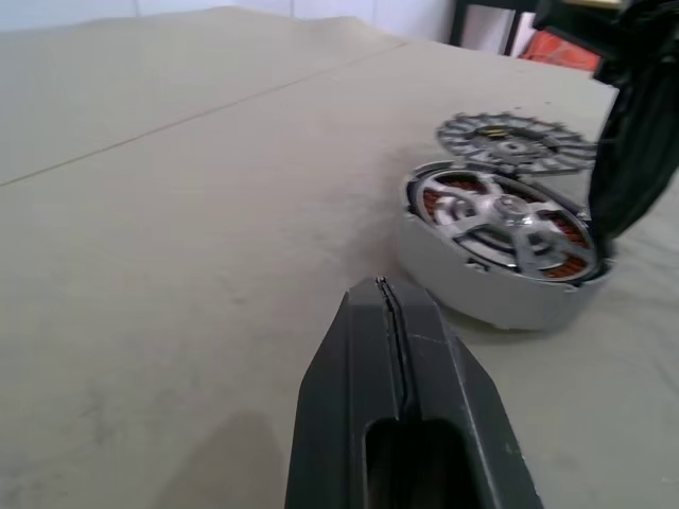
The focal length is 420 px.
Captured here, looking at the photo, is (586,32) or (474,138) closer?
(586,32)

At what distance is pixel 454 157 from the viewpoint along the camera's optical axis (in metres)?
0.285

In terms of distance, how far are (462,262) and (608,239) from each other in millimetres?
77

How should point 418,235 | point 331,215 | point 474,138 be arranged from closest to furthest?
point 418,235 → point 331,215 → point 474,138

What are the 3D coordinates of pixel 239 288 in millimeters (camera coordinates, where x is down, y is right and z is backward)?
(14, -43, -176)

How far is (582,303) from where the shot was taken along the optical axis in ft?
0.554

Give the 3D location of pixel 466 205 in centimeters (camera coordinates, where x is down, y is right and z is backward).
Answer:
(-2.3, 5.7, -19.1)

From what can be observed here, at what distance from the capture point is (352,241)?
21.2 cm

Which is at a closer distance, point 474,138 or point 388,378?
point 388,378

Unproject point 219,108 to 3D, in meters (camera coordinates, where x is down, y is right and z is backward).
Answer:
(-0.123, -0.101, -0.345)

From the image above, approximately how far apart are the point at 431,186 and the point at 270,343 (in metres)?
0.105

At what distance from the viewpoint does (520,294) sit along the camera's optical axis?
0.157m

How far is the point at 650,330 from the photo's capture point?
171 millimetres

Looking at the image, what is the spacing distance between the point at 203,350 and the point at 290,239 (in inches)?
2.97

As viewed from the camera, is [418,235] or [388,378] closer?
[388,378]

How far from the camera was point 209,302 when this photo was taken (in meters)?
0.168

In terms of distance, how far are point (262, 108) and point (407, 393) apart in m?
0.333

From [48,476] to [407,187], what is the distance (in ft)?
0.558

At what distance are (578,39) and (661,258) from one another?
4.74 inches

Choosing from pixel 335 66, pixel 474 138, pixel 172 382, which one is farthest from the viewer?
pixel 335 66

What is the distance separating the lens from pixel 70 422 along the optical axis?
125mm

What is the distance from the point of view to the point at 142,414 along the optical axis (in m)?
0.128

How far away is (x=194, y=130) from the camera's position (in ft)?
0.998
